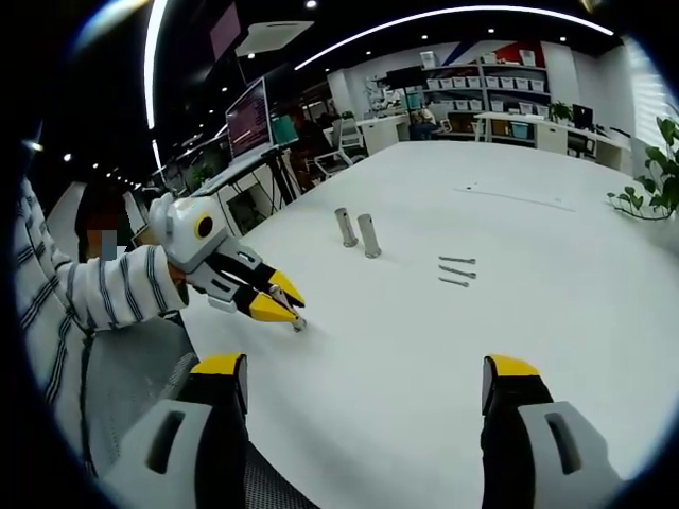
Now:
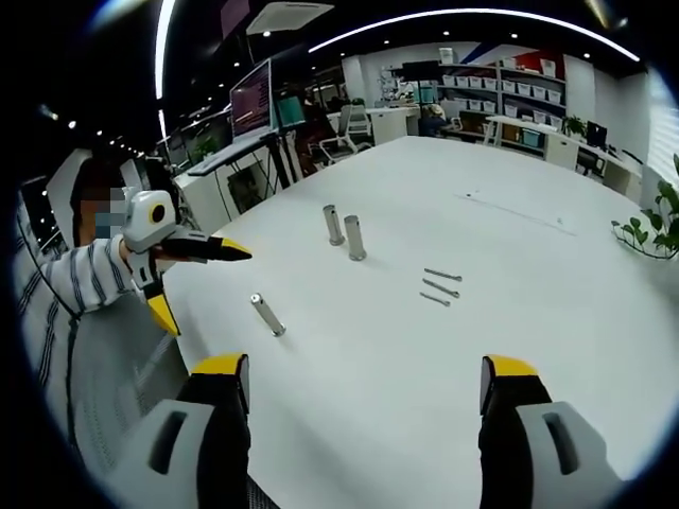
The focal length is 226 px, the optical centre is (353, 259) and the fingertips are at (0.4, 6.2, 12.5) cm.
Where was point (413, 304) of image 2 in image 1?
[433, 289]
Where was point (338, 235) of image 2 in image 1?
[352, 237]
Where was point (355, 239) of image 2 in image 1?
[370, 236]
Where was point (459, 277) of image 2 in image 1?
[473, 260]
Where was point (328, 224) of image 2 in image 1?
[341, 226]
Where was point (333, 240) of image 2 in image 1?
[347, 242]
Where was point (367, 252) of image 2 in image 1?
[381, 250]
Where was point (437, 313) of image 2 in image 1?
[454, 296]
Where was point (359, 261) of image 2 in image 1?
[374, 258]
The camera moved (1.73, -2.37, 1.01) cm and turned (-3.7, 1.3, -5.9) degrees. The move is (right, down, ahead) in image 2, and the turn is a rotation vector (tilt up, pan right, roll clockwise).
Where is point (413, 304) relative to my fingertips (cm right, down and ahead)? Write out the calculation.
In image 1: (433, 289)
Lens distortion: small
Corrected for the turn = (433, 289) rotated by (3.7, -1.3, 5.9) degrees = (424, 282)
Shift in y = 282 - 304 = -22 px
Pixels from centre = 282 - 259 = 23 px
Depth = (focal length * move down - pixels from centre * move ahead) / shift = (226 * (-2.37) - 23 * 1.01) / (-22) = (-535.62 - 23.23) / (-22) = -558.85 / (-22) = 25.4 cm
Right of the camera ≈ 7.1 cm
Down from the camera ≈ 5.3 cm
From the fingertips = (right, down, depth) - fingertips = (7.1, 5.3, 25.4) - (0.4, 6.2, 12.5) = (6.7, -0.9, 12.9) cm
Between the fingers? no
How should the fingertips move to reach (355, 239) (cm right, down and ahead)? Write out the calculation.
In image 1: (370, 236)
Lens distortion: small
Corrected for the turn = (370, 236) rotated by (3.7, -1.3, 5.9) degrees = (368, 223)
Shift in y = 223 - 239 = -16 px
Pixels from centre = 223 - 259 = -36 px
Depth = (focal length * move down - pixels from centre * move ahead) / shift = (226 * (-2.37) - (-36) * 1.01) / (-16) = (-535.62 - (-36.36)) / (-16) = -499.26 / (-16) = 31.2 cm
Right of the camera = (x - centre x) * depth / focal length = (355 - 353) * 31.2 / 226 = 0.3 cm
Down from the camera = (y - centre y) * depth / focal length = (239 - 259) * 31.2 / 226 = -2.8 cm
From the fingertips = (right, down, depth) - fingertips = (0.3, -2.8, 31.2) - (0.4, 6.2, 12.5) = (-0.1, -9.0, 18.7) cm
Between the fingers? no
